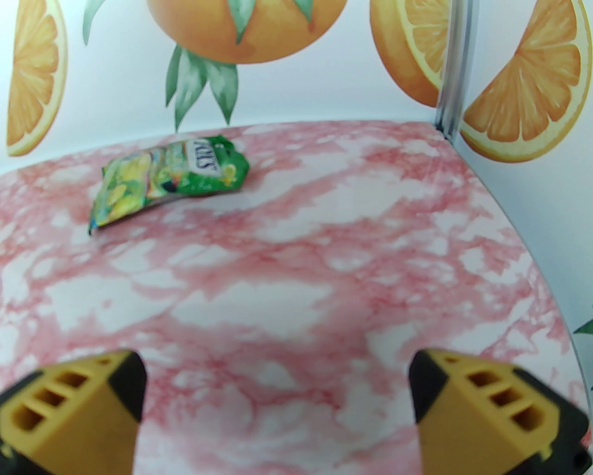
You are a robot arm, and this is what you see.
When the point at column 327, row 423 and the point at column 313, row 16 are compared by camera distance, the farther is the point at column 313, row 16.
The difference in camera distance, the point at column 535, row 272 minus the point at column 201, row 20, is -11.9 centimetres.
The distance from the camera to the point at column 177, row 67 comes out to 36.6 centimetres.
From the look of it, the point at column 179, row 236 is 25.7 centimetres from the camera.
